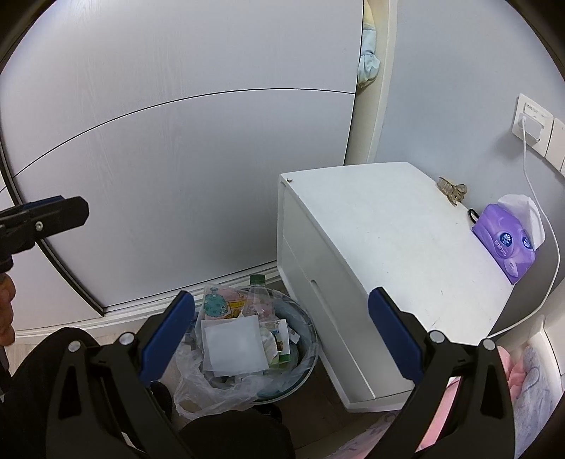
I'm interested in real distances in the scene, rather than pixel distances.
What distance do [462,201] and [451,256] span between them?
0.208m

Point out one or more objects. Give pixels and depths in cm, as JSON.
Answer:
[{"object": "full trash bin", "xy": [303, 357], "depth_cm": 37.1}]

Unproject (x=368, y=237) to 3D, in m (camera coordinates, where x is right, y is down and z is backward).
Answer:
(0.109, 0.004, -0.257)

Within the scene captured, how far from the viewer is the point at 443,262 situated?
223 millimetres

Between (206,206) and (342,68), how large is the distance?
470 millimetres

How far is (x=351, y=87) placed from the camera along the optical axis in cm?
42.3

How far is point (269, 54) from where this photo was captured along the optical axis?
31.3 centimetres

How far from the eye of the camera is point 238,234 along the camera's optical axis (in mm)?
597

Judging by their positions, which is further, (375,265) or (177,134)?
(177,134)

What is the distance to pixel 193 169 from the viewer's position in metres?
0.418

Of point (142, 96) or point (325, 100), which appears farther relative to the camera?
point (325, 100)

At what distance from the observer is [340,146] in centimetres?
53.8

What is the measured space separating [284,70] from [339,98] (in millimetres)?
162

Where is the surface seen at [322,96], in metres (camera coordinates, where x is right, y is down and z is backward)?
(0.093, -0.319, -0.418)

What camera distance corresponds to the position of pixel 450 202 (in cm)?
32.7

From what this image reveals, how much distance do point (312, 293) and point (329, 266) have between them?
0.117 meters

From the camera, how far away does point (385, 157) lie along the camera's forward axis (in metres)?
0.515

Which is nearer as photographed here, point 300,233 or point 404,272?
point 404,272
